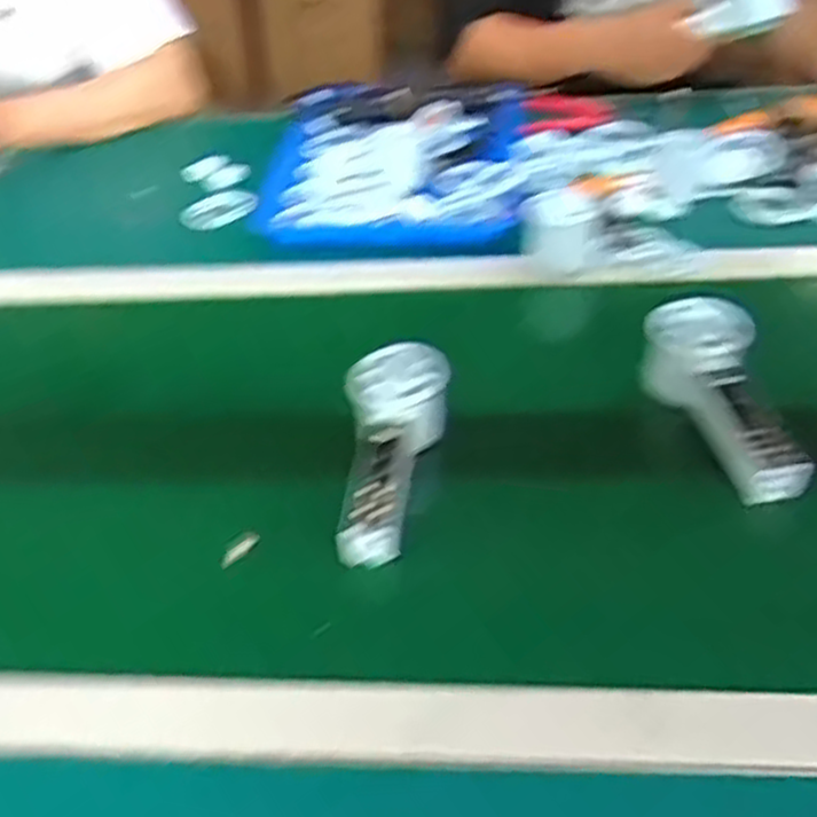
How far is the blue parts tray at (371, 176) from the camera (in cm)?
96.5
